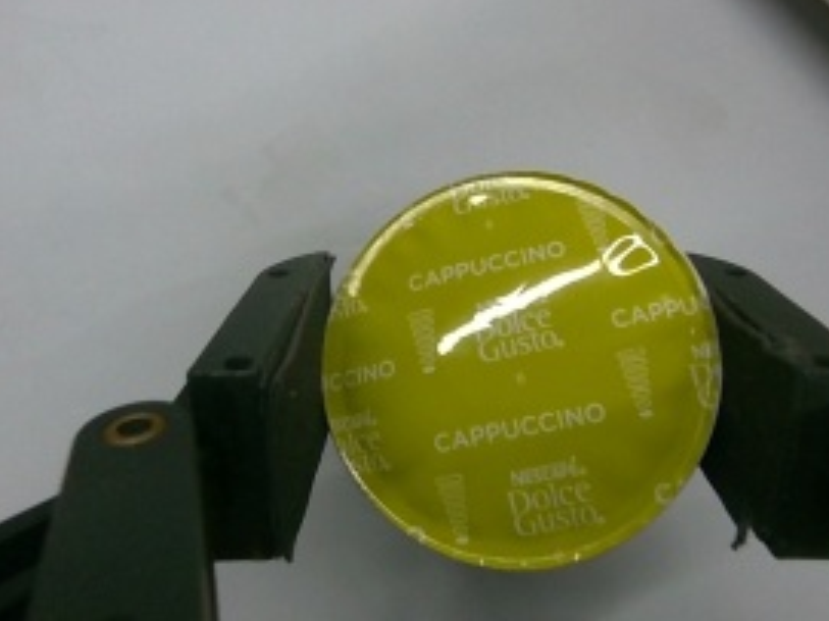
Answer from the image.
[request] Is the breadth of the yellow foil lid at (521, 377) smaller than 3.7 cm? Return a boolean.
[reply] false
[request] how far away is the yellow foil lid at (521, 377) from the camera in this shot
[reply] I'd estimate 3.3 in.
